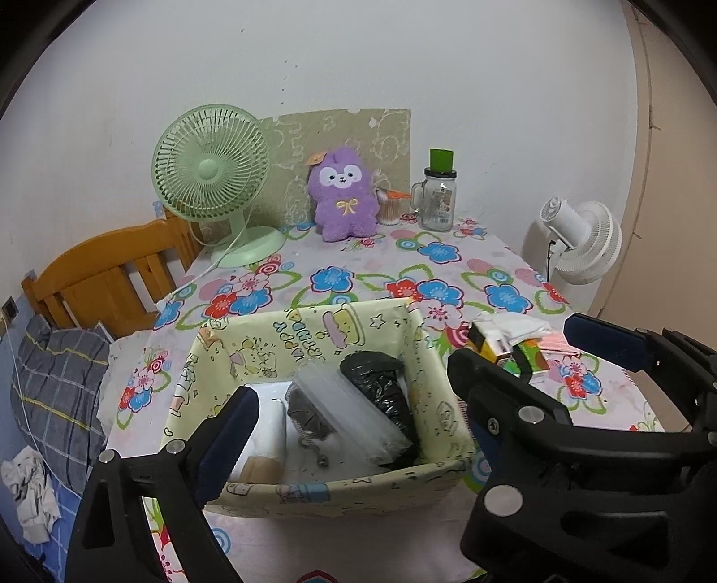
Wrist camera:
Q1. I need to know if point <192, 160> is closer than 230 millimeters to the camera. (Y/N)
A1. N

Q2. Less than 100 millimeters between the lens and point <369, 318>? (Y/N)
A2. N

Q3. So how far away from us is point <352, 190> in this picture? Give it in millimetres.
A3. ~532 millimeters

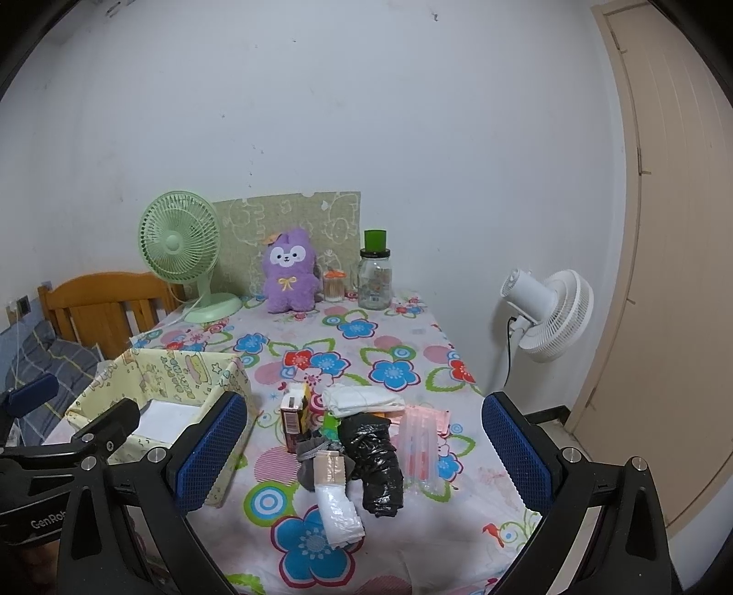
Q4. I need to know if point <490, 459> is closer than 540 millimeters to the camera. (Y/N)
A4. Y

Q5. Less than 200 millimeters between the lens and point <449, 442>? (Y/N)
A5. N

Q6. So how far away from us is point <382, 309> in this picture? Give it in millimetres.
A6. ~677 millimeters

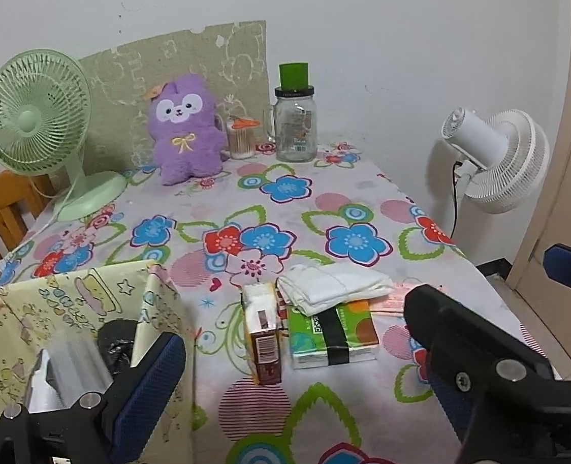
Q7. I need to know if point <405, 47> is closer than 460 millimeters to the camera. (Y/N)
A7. N

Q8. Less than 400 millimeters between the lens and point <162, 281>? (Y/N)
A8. Y

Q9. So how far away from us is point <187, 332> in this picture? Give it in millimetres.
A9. ~246 millimeters

